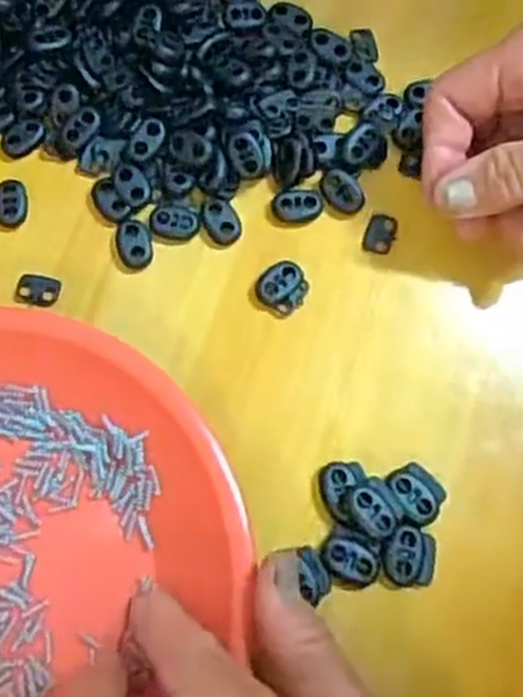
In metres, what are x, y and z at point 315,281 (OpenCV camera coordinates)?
(0.022, -0.030, 0.361)

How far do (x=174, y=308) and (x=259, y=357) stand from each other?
4.1cm

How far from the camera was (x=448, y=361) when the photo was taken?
0.36 metres

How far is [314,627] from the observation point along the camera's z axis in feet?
0.98

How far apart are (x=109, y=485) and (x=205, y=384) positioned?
0.180 feet

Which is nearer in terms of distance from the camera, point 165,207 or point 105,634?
point 105,634

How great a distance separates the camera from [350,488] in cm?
33.9

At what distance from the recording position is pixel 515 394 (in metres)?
0.36

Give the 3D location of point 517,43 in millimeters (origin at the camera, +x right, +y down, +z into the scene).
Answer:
(97, -116, 315)

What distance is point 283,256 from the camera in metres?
0.36

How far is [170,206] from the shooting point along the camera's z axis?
1.193 feet

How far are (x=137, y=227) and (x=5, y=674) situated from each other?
0.575 ft

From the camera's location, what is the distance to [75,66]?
1.188 feet

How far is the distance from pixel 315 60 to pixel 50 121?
0.12 m

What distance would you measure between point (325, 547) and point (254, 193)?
0.15m

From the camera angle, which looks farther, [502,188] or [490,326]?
[490,326]

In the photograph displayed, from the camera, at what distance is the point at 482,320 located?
0.37 m

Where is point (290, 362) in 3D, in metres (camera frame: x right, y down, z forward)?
(0.011, 0.004, 0.357)

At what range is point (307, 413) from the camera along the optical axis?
0.35 m

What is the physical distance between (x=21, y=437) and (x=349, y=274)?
0.15 meters
